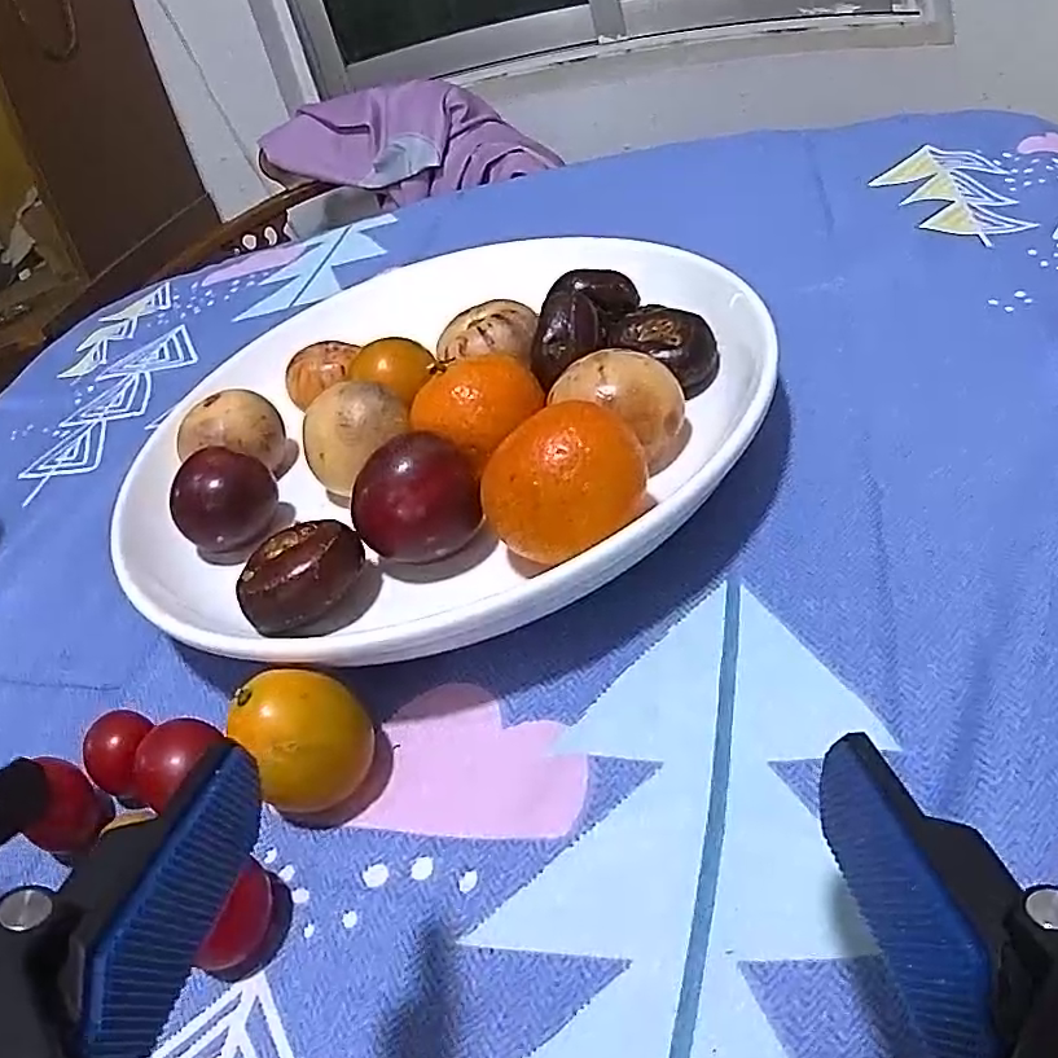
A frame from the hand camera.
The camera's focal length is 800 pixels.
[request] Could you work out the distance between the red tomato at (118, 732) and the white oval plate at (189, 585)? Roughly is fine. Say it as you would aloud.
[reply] Seven centimetres
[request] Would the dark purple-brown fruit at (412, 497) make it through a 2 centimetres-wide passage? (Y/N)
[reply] N
